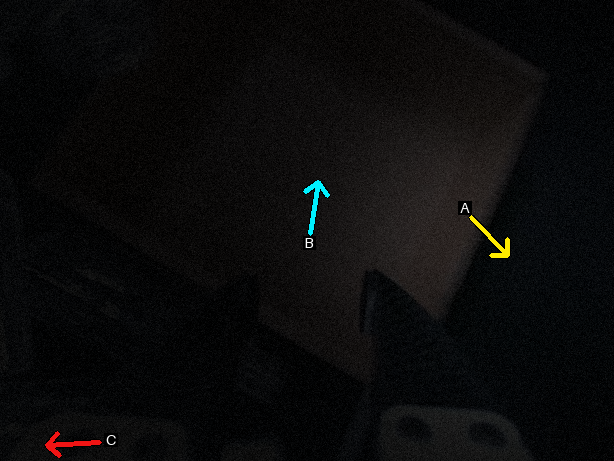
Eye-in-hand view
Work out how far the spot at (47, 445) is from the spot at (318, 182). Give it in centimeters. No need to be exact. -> 18 centimetres
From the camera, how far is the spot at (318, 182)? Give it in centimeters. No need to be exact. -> 23 centimetres
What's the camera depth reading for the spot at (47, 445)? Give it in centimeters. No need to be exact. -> 7 centimetres
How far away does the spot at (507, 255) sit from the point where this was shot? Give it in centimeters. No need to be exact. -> 22 centimetres
